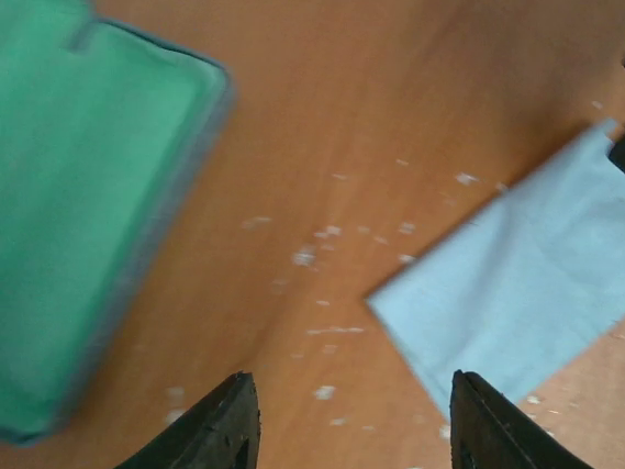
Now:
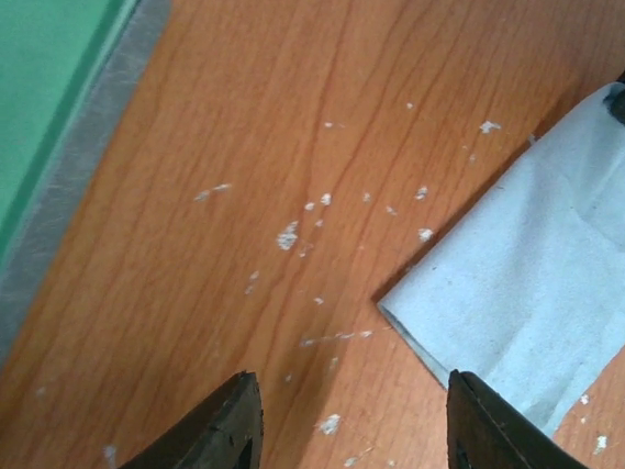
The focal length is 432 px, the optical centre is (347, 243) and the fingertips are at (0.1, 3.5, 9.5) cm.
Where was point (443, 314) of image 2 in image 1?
[417, 315]
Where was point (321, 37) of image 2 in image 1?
[340, 113]
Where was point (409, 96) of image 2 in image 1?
[403, 155]
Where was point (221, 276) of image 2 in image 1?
[254, 282]
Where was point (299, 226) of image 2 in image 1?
[312, 249]
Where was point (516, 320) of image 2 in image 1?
[477, 327]
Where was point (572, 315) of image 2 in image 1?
[526, 329]
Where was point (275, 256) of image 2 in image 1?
[293, 270]
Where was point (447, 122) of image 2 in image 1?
[432, 175]
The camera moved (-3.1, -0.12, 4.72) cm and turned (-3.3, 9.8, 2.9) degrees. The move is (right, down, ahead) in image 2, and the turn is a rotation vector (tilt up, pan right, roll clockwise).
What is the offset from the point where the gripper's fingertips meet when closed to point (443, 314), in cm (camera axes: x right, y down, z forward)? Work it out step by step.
Match in image 1: (417, 315)
Lens distortion: small
Without the rotation = (417, 315) rotated by (3.3, -9.8, -2.9) degrees = (345, 287)
Shift in x = 345 - 443 = -98 px
Pixels from centre = 345 - 347 = -2 px
Depth = (focal length * move right - pixels from centre * move ahead) / shift = (432 * (-3.1) - (-2) * 4.72) / (-98) = (-1339.2 - (-9.44)) / (-98) = -1329.76 / (-98) = 13.6 cm
Right of the camera = (x - centre x) * depth / focal length = (443 - 347) * 13.6 / 432 = 3.0 cm
Down from the camera = (y - centre y) * depth / focal length = (314 - 243) * 13.6 / 432 = 2.2 cm
Offset = (right, down, depth) - fingertips = (3.0, 2.2, 13.6) - (0.1, 3.5, 9.5) = (2.9, -1.3, 4.1) cm
Would closing now pinch that exact spot? no
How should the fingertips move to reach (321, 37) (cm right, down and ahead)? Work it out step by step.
Match in image 1: (340, 113)
Lens distortion: small
Without the rotation = (340, 113) rotated by (3.3, -9.8, -2.9) degrees = (257, 85)
Shift in x = 257 - 321 = -64 px
Pixels from centre = 257 - 347 = -90 px
Depth = (focal length * move right - pixels from centre * move ahead) / shift = (432 * (-3.1) - (-90) * 4.72) / (-64) = (-1339.2 - (-424.8)) / (-64) = -914.4 / (-64) = 14.3 cm
Right of the camera = (x - centre x) * depth / focal length = (321 - 347) * 14.3 / 432 = -0.9 cm
Down from the camera = (y - centre y) * depth / focal length = (37 - 243) * 14.3 / 432 = -6.8 cm
Offset = (right, down, depth) - fingertips = (-0.9, -6.8, 14.3) - (0.1, 3.5, 9.5) = (-1.0, -10.3, 4.8) cm
Would closing now pinch that exact spot? no
